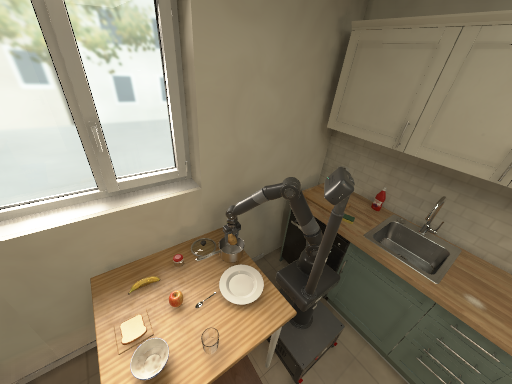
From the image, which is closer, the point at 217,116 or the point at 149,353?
the point at 149,353

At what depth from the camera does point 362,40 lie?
1.403 metres

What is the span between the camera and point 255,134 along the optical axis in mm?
1564

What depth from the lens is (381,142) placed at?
146.8 cm

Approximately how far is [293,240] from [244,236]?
19.25 inches

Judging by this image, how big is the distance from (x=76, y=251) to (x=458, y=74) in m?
2.268

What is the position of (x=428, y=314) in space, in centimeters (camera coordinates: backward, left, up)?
(-126.9, -103.1, -73.2)

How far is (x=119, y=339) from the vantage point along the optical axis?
3.277 ft

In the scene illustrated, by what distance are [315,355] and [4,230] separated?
1.891 metres

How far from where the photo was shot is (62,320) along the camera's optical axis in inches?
53.15

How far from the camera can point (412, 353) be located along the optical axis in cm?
142.2

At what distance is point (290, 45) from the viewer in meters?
1.389

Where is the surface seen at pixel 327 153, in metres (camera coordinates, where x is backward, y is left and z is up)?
(-2.227, -0.750, 0.404)

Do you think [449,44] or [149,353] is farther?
[449,44]

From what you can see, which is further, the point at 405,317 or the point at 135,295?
the point at 405,317

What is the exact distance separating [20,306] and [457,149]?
8.367 ft

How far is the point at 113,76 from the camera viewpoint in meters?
2.851

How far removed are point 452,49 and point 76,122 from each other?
6.418ft

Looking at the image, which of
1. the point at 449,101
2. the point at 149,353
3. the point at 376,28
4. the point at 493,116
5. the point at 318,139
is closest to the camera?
the point at 149,353

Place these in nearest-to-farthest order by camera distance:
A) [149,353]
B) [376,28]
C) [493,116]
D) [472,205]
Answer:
[149,353], [493,116], [376,28], [472,205]

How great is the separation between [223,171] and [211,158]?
151 millimetres

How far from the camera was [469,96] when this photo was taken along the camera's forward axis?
42.66 inches

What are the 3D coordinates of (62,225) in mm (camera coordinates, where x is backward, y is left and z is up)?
(-1098, 1001, -173)
